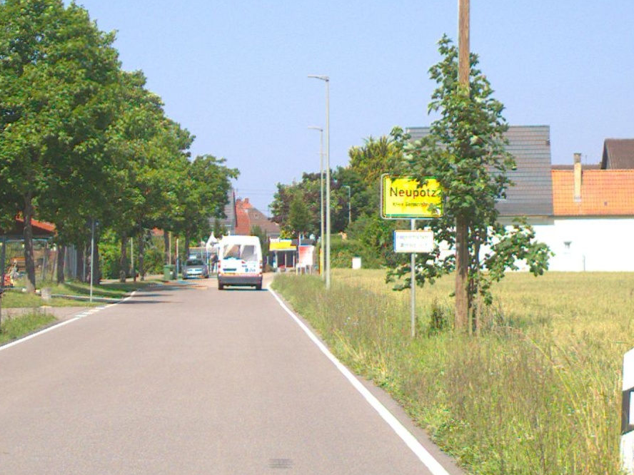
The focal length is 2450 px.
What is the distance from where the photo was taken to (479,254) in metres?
37.5

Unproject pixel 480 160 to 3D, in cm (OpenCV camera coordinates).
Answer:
(247, -117, 3724)

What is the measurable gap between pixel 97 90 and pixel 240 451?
60158 mm

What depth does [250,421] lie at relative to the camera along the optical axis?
76.4 ft

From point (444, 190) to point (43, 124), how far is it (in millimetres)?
41804

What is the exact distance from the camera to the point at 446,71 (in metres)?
37.8

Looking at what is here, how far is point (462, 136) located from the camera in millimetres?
37856

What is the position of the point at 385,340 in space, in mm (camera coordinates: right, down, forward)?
(1008, 1499, 35702)

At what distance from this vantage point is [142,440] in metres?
20.8

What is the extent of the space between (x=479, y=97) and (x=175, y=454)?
18.8m

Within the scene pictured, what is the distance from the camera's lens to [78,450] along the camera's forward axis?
19.6 m

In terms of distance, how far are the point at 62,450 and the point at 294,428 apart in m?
3.12

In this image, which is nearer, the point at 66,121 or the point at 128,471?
the point at 128,471

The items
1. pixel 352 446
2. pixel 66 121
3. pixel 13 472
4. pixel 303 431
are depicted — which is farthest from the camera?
pixel 66 121

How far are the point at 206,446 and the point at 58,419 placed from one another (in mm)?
3754

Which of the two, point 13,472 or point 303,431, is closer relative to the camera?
point 13,472

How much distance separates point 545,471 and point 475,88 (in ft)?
73.2

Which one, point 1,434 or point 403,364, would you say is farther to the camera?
point 403,364

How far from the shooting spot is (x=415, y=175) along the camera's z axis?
37499 mm

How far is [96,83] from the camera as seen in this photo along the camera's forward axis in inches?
3129

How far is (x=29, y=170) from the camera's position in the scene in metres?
78.8

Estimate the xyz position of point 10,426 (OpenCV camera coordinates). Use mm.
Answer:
(-2823, 1728, 22447)

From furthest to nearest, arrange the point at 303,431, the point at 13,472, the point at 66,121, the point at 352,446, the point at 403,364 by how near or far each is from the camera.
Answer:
1. the point at 66,121
2. the point at 403,364
3. the point at 303,431
4. the point at 352,446
5. the point at 13,472
